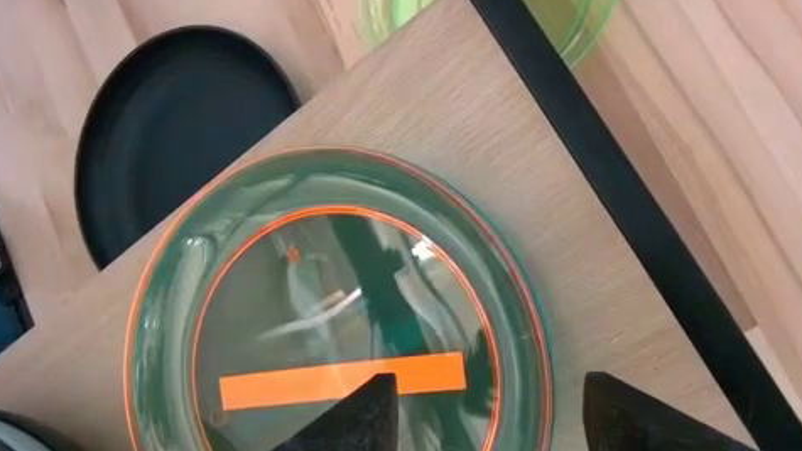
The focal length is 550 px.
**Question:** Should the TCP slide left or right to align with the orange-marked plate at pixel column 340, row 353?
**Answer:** left

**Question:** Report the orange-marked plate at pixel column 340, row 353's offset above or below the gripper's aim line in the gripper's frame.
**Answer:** down: 2.5 cm

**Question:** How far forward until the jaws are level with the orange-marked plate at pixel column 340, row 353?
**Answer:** 6.9 cm

